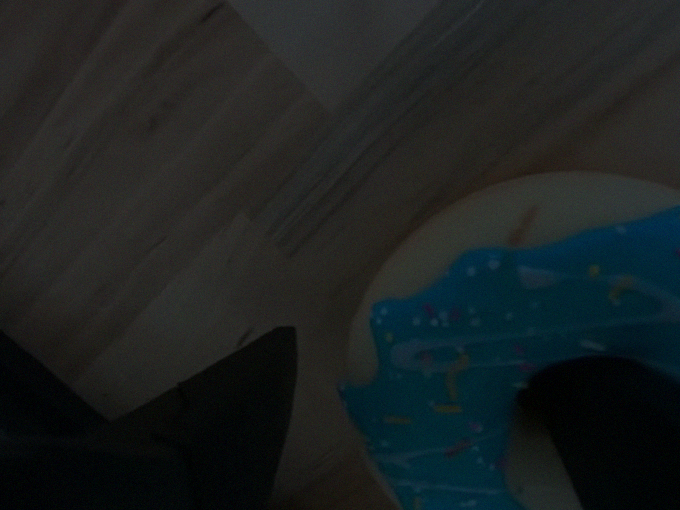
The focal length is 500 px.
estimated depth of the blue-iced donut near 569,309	7.8 centimeters
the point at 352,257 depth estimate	11.2 centimeters
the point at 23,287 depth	13.3 centimeters
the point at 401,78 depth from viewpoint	9.7 centimeters
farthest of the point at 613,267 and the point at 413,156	the point at 413,156
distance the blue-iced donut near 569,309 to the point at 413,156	4.3 centimeters
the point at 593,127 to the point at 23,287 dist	14.0 centimeters
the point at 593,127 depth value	9.3 centimeters
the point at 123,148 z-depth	11.4 centimeters
